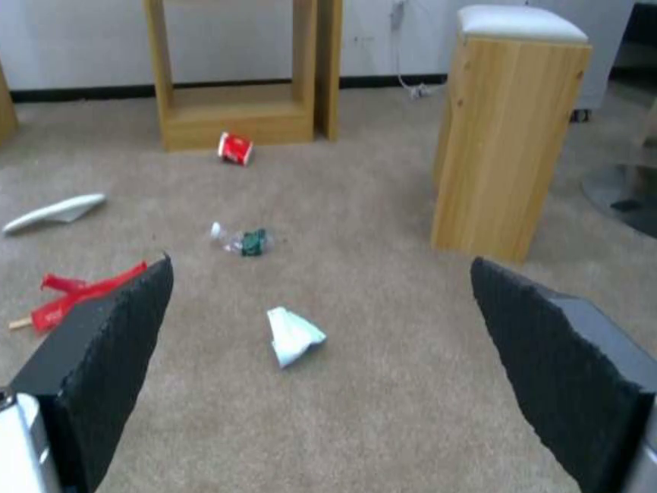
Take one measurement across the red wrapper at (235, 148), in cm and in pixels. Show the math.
Actual size ≈ 11.6 cm
Opposite edges: (219, 144), (250, 153)
Size in the image = sqrt((250 - 219)^2 + (153 - 144)^2) = 32 px
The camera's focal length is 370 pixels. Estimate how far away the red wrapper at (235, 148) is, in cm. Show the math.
Distance = focal length * actual size / size in the image = 370 * 11.6 / 32 = 134.1 cm
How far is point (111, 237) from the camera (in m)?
0.997
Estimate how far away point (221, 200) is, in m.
1.143
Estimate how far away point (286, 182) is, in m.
1.239
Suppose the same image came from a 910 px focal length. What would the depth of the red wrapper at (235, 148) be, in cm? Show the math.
Distance = focal length * actual size / size in the image = 910 * 11.6 / 32 = 329.9 cm
